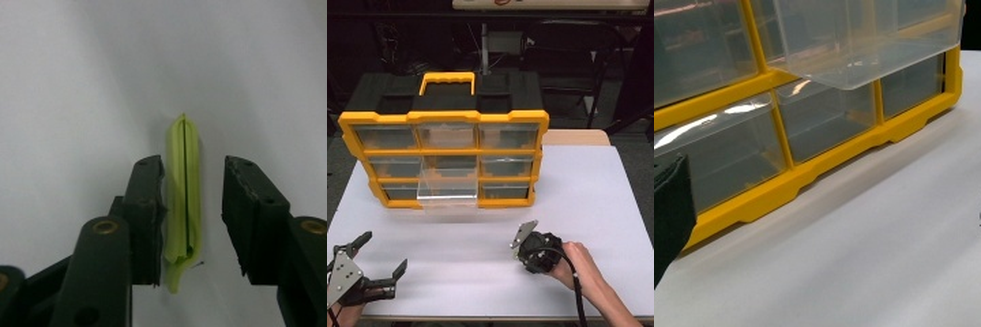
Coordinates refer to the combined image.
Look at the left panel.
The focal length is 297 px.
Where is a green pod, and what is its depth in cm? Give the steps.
Location: (184, 198)
Edge pixels: (182, 113), (182, 271)
Span in the image = 271 - 113 = 158 px
Real span ≈ 6.2 cm
Distance from the camera = focal length · real span / span in the image = 297 · 6.2 / 158 = 11.7 cm
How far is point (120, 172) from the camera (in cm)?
12.1
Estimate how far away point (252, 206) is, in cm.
7.5
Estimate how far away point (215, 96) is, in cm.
13.2
